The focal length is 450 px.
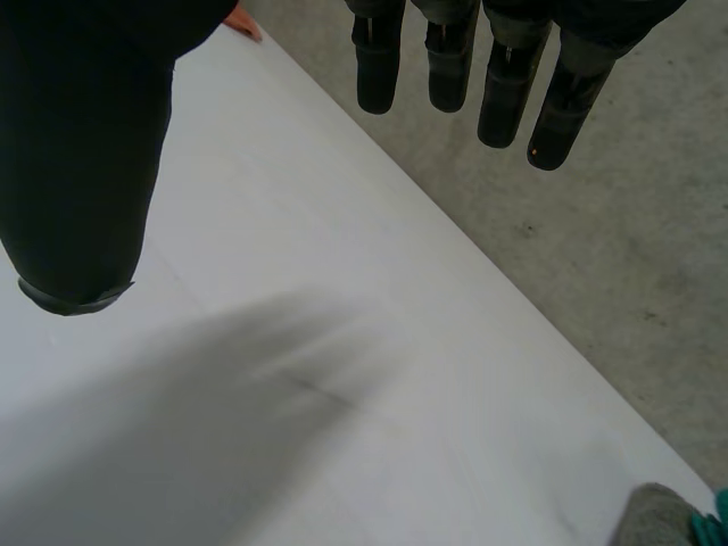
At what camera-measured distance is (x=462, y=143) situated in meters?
0.706

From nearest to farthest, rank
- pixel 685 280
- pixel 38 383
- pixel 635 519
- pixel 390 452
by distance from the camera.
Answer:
pixel 38 383 → pixel 390 452 → pixel 635 519 → pixel 685 280

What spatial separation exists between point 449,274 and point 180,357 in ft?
1.216

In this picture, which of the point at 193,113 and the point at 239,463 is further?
the point at 193,113

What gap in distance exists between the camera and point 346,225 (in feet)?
1.445

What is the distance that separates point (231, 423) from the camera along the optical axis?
21.1 cm

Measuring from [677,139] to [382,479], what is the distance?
0.585 m

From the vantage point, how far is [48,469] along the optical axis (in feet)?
0.505

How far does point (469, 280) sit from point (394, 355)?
26.1 centimetres

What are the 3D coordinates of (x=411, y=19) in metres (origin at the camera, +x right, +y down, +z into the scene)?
(0.082, -0.402, 0.717)

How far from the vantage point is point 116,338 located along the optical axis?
204 millimetres

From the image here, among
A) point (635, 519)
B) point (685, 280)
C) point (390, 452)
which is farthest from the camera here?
point (685, 280)

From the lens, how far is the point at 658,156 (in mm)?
583

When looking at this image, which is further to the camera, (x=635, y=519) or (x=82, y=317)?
(x=635, y=519)

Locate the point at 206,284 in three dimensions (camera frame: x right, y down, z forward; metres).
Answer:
(-0.091, 0.009, 0.264)

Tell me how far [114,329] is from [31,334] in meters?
0.033

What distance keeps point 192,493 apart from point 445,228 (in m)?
0.554

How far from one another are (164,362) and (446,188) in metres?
0.594

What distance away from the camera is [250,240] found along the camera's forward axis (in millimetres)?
323

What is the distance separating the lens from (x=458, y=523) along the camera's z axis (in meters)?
0.257

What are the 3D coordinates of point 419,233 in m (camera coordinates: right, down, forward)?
(0.075, -0.045, 0.567)

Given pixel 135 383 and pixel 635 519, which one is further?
pixel 635 519

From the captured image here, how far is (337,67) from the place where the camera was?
794mm
